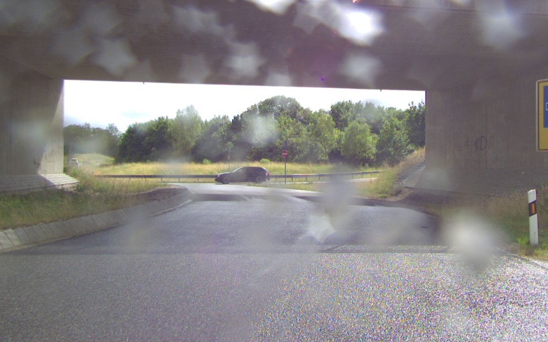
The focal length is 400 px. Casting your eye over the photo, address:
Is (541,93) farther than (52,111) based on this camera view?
No

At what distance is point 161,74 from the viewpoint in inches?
760

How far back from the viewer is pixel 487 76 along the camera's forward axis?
18983mm

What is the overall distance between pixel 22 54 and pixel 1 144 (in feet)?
11.2

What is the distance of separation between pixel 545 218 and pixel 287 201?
8.21 metres

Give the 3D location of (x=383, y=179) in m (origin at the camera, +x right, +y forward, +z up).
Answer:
(6.76, 24.80, -0.50)

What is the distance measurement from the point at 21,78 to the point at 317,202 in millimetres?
13405

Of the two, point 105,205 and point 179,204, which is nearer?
point 105,205

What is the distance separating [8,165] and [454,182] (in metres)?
19.6

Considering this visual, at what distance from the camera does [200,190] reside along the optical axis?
18.6 metres

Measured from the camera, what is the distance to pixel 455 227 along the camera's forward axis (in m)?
10.1

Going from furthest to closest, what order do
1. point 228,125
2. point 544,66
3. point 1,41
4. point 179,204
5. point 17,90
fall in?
1. point 228,125
2. point 17,90
3. point 544,66
4. point 1,41
5. point 179,204

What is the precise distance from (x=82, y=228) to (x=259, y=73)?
12716 millimetres

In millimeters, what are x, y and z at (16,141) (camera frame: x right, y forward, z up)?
(-10689, 16734, 1206)

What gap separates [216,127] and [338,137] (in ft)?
80.1

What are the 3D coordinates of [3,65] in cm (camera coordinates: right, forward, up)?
(-1049, 1563, 397)

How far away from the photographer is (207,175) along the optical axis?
42089mm

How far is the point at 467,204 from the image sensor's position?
1365 centimetres

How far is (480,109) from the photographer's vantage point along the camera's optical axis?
19.5 m

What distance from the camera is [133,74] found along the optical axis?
19412 millimetres

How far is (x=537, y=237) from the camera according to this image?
25.1 ft

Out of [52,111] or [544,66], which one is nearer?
[544,66]

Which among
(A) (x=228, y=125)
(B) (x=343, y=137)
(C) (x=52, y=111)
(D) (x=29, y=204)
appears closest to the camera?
(D) (x=29, y=204)
